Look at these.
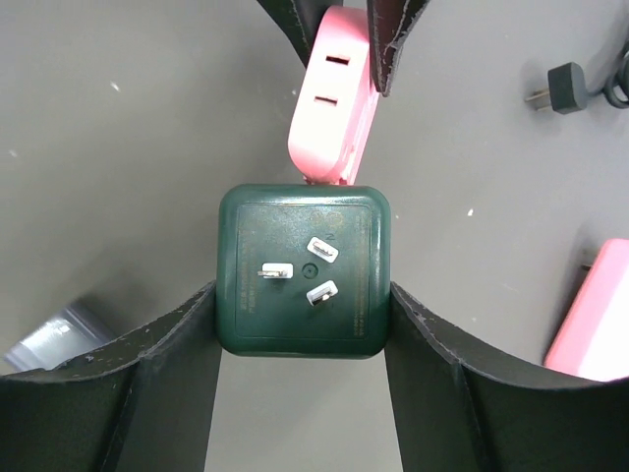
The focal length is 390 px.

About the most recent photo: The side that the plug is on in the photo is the right.
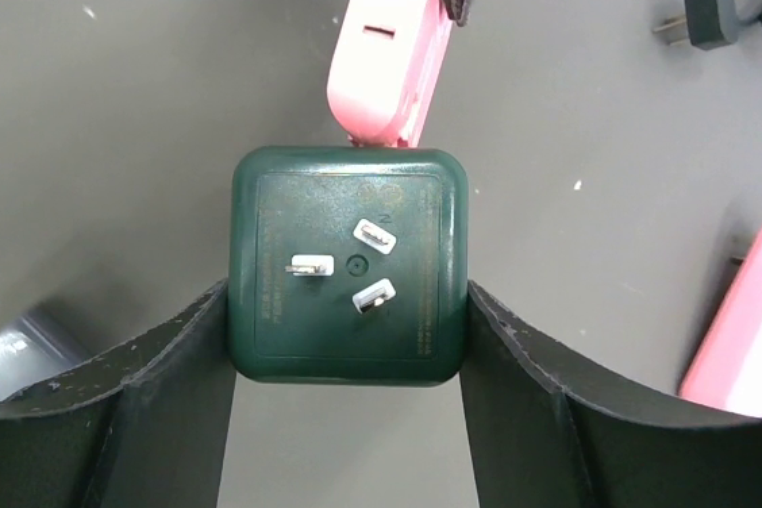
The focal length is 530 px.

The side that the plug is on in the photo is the right.
